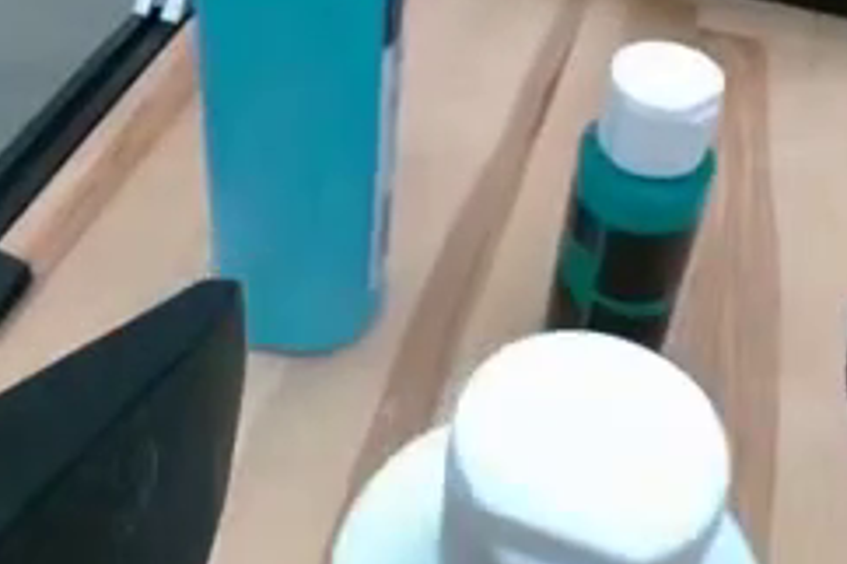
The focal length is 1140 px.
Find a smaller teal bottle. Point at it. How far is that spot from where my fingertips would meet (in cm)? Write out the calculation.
Where the fingertips would meet: at (555, 331), depth ≈ 10.9 cm
Smaller teal bottle: at (649, 138), depth ≈ 26.5 cm
Forward = object depth − fingertip depth = 26.5 − 10.9 = 15.6 cm
Right of the fingertips ≈ 3.7 cm
Down from the fingertips ≈ -1.8 cm
Distance = √(forward² + right² + down²) = √(15.6² + 3.7² + (-1.8)²) = 16.1 cm
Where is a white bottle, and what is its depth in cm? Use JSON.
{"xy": [572, 450], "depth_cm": 10.6}
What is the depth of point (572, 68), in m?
0.43
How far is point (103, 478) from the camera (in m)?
0.07
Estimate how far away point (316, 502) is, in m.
0.28
